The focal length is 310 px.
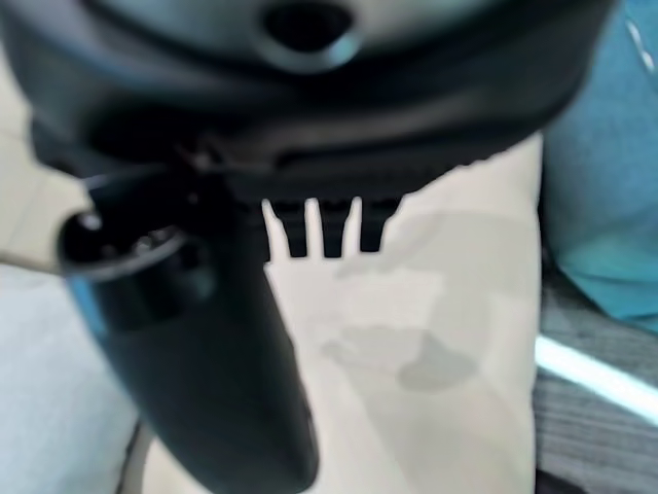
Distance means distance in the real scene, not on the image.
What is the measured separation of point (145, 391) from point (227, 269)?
0.032 m

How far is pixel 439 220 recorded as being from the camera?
269mm

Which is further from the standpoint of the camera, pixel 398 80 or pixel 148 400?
pixel 148 400

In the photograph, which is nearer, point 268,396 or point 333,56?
point 333,56

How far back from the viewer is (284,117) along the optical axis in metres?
0.051

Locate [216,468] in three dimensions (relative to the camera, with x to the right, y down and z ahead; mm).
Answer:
(-30, 56, 83)

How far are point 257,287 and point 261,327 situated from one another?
0.033ft

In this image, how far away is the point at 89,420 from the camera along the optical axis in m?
0.300

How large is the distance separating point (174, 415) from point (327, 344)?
0.606ft

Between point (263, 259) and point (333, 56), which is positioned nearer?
point (333, 56)

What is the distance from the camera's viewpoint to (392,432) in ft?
0.688

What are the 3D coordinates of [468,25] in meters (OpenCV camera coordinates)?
(0.019, -0.031, 0.042)

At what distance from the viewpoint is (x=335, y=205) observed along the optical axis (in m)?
0.100

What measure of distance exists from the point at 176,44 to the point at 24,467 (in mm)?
392

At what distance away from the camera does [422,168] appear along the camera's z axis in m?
0.060

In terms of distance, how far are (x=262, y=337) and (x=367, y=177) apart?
4.4cm

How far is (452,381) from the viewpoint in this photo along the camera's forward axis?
22.5cm

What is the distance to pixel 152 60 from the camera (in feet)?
0.142

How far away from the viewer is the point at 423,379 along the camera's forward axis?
0.735ft

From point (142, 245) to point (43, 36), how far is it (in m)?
0.032

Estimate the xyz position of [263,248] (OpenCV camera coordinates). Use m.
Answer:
(-0.016, -0.002, 0.075)
